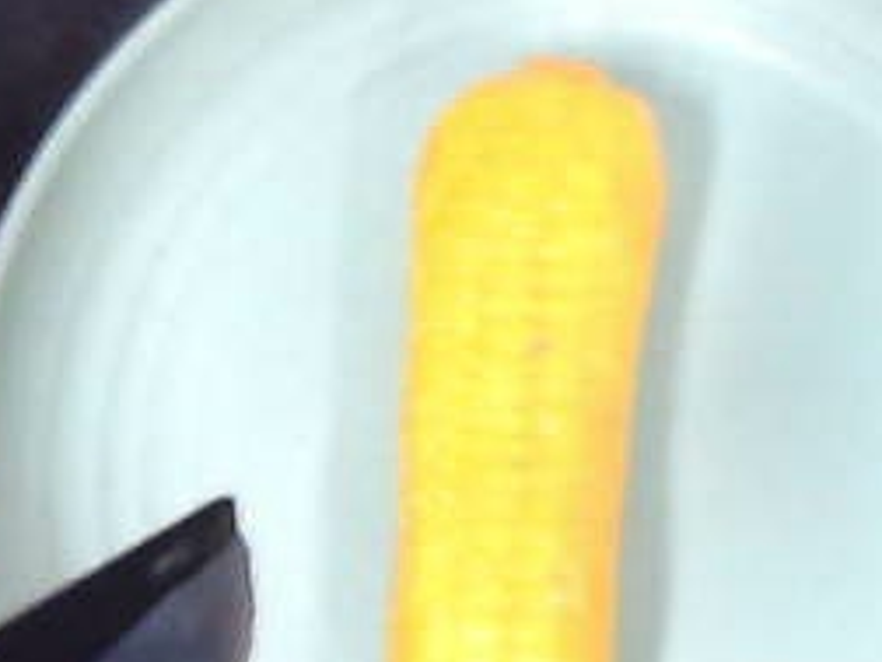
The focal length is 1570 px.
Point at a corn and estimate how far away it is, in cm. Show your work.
Position in the image: (540, 166)
Edges: (404, 496), (616, 519)
Span in pixels = √((616 − 404)² + (519 − 496)²) = 213 px
True span ≈ 3.2 cm
Distance = focal length × true span ÷ span in pixels = 1570 × 3.2 ÷ 213 = 23.6 cm
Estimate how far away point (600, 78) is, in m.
0.25
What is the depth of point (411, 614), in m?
0.23
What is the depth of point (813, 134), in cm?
27.8
